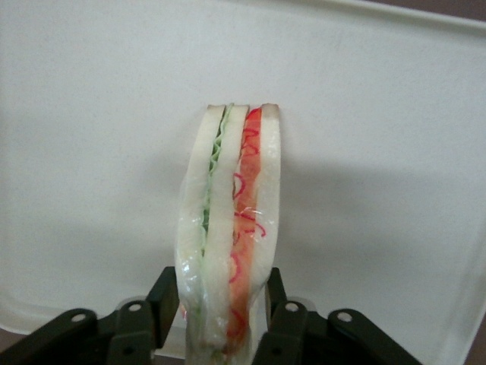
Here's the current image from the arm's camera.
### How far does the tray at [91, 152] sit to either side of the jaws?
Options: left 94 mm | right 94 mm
left 94 mm

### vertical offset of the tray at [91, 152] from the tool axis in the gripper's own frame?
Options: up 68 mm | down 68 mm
up 68 mm

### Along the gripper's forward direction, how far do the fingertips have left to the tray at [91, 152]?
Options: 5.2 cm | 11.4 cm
5.2 cm

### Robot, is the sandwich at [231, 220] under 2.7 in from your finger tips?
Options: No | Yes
Yes

